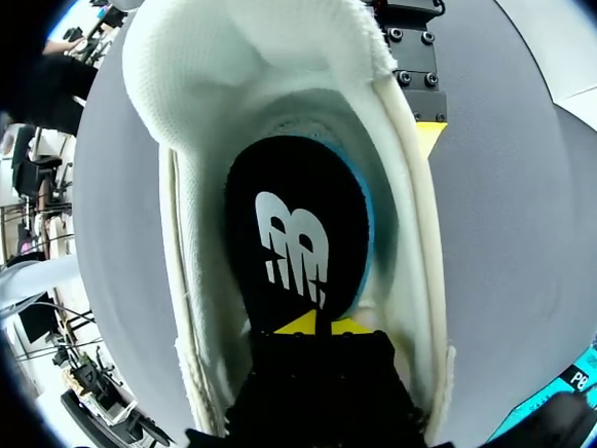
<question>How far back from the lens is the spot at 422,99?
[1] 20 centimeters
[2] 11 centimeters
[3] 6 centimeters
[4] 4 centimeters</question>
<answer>3</answer>
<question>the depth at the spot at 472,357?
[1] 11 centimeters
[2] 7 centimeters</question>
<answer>1</answer>
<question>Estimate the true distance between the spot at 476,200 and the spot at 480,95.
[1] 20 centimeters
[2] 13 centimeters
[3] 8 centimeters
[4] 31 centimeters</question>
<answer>3</answer>
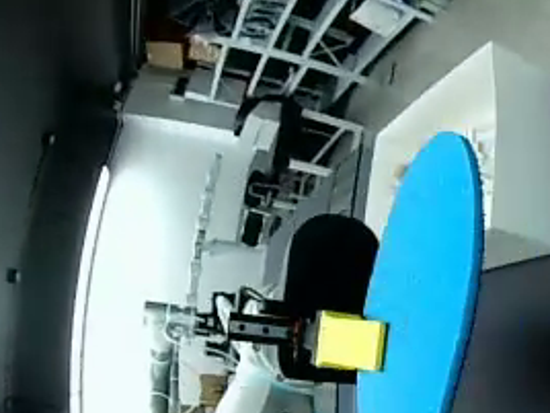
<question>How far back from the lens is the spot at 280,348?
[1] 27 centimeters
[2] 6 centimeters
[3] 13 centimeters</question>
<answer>1</answer>
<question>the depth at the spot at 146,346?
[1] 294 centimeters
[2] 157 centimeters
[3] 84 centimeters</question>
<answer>2</answer>
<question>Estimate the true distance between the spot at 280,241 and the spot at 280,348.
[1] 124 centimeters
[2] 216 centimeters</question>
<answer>2</answer>
